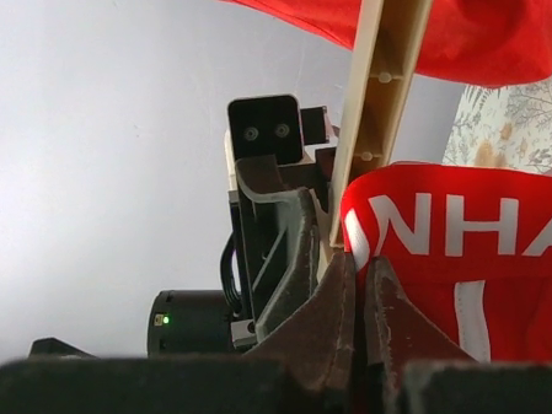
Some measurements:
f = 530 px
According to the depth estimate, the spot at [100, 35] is 69 cm from the camera.
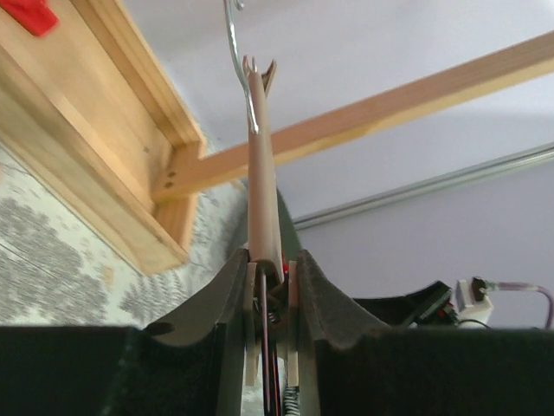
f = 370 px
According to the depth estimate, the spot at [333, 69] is 67 cm from the camera.
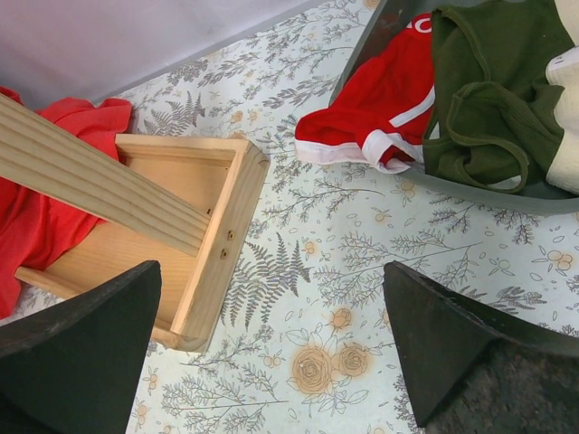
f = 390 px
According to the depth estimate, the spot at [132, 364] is 12 cm from the camera.
